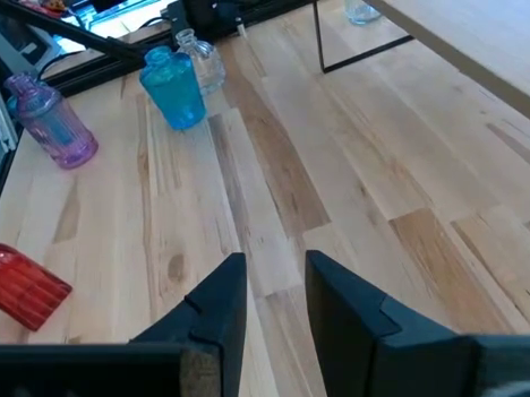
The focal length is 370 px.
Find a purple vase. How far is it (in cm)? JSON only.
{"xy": [52, 123], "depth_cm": 47.4}
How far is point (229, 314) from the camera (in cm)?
6.7
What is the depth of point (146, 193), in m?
0.44
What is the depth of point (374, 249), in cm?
31.1
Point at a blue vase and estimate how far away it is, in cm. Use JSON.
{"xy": [174, 92], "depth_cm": 45.9}
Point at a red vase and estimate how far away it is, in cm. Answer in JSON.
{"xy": [2, 279], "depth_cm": 32.0}
